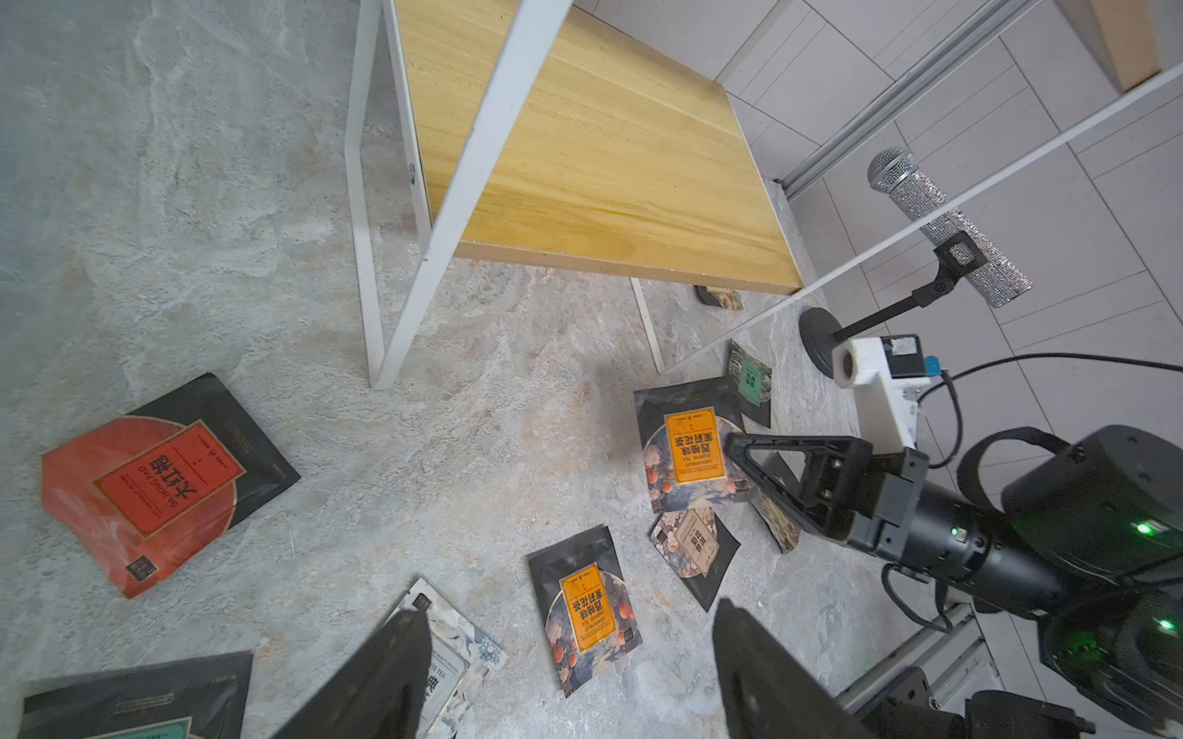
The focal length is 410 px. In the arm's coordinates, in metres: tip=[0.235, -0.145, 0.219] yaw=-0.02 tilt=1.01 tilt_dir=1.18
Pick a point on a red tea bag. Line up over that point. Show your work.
Red tea bag: at (161, 486)
Going straight down, the gripper lands at: (405, 607)
Offset right in the image ~ -0.134 m
Offset up in the image ~ 0.056 m
Image right, in the arm's axes = (cos(yaw), sin(yaw)) = (cos(-0.02), sin(-0.02)) = (1.000, -0.020)
Image up, in the arm's axes = (-sin(yaw), cos(yaw)) = (0.020, 1.000)
Move = offset right * image right + offset up * image up = -0.134 * (1.000, -0.020) + 0.056 * (0.020, 1.000) = (-0.133, 0.059) m
New position = tip + move = (0.235, -0.145) + (-0.133, 0.059) = (0.102, -0.086) m
Length of the move = sqrt((-0.133)**2 + 0.059**2) = 0.145 m
Lined up to begin with (within 0.02 m)? 0.145 >= 0.02, so no
